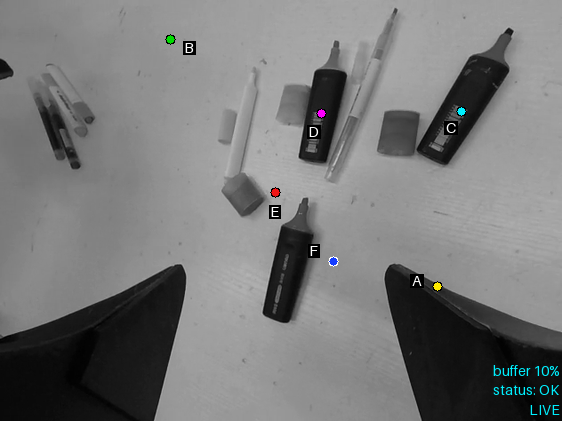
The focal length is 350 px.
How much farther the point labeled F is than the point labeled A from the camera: 15.5 cm.
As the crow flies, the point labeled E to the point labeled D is 7.5 cm.
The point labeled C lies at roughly 23.3 cm from the camera.
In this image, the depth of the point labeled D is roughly 27.7 cm.
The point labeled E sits 30.0 cm from the camera.
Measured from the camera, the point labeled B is 38.1 cm away.
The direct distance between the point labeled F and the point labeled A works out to 15.6 cm.
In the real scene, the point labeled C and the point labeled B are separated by 30.7 cm, point to point.
